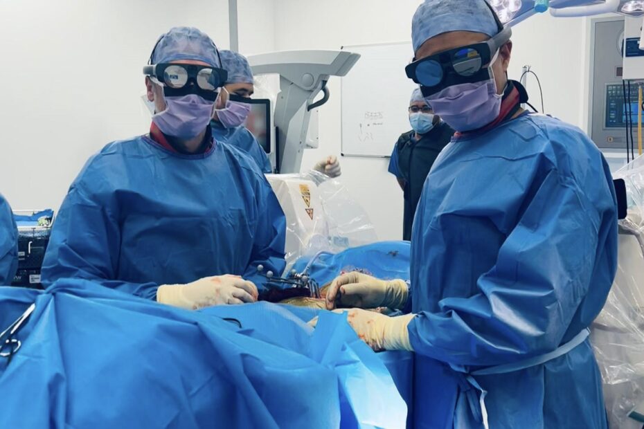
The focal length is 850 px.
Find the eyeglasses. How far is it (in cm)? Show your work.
Position in the image: (456, 64)
Opposite edges: (413, 81), (509, 39)
Apparent size = √((509 − 413)² + (81 − 39)²) = 105 px
Actual size ≈ 21.0 cm
Distance from the camera = focal length × actual size / apparent size = 850 × 21.0 / 105 = 170.0 cm
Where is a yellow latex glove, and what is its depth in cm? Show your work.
Position in the image: (378, 329)
Opposite edges: (314, 318), (408, 336)
Apparent size = √((408 − 314)² + (336 − 318)²) = 96 px
Actual size ≈ 19.1 cm
Distance from the camera = focal length × actual size / apparent size = 850 × 19.1 / 96 = 169.1 cm
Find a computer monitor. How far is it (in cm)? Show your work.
Position in the image: (260, 122)
Opposite edges: (257, 99), (266, 153)
Apparent size = √((266 − 257)² + (153 − 99)²) = 55 px
Actual size ≈ 21.5 cm
Distance from the camera = focal length × actual size / apparent size = 850 × 21.5 / 55 = 332.3 cm
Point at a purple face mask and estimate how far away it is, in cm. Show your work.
Position in the image: (468, 104)
Opposite edges: (434, 111), (502, 96)
Apparent size = √((502 − 434)² + (111 − 96)²) = 70 px
Actual size ≈ 14.2 cm
Distance from the camera = focal length × actual size / apparent size = 850 × 14.2 / 70 = 172.4 cm
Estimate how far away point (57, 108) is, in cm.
332.8
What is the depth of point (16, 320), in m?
1.29
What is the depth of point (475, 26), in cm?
171.8
